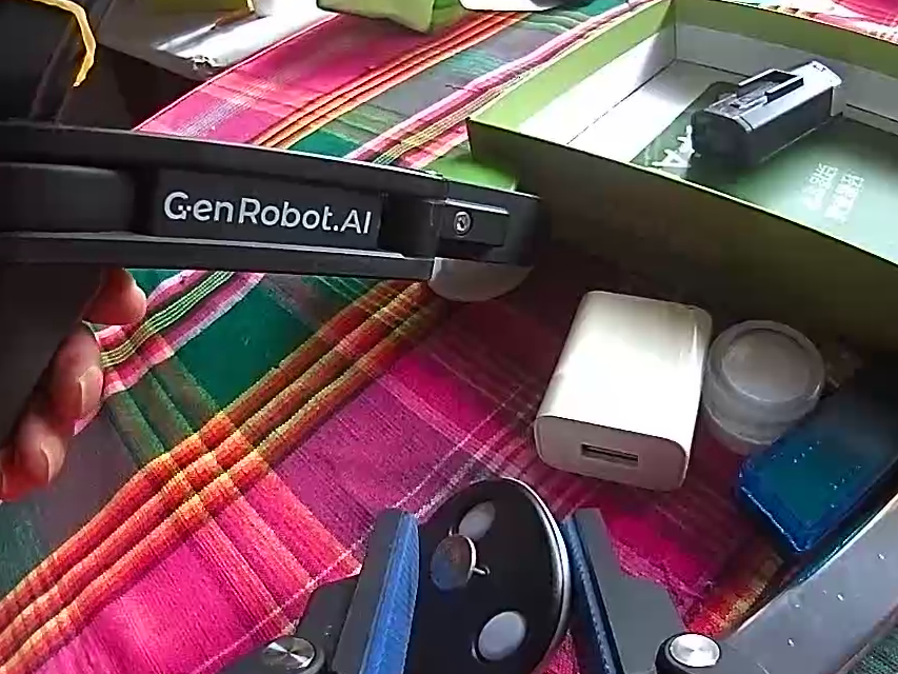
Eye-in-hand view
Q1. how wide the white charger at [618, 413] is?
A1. Approximately 3.1 centimeters

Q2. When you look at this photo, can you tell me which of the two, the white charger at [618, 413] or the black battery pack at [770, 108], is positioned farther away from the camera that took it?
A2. The black battery pack

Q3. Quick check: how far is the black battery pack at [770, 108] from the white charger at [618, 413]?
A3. Approximately 13.7 centimeters

